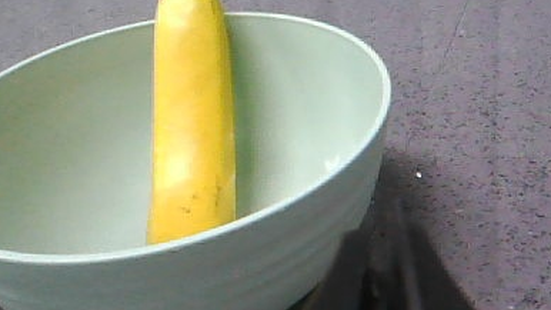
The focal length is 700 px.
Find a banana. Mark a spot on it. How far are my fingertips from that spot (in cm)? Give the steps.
Where the fingertips would meet: pixel (388, 282), depth ≈ 11.7 cm
Banana: pixel (194, 106), depth ≈ 34.6 cm
Forward = object depth − fingertip depth = 34.6 − 11.7 = 22.9 cm
Right of the fingertips ≈ -8.9 cm
Down from the fingertips ≈ -2.4 cm
Straight-line distance = √(forward² + right² + down²) = √(22.9² + (-8.9)² + (-2.4)²) = 24.7 cm
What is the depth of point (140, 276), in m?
0.228
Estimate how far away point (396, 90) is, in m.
0.500
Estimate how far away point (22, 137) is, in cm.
34.5
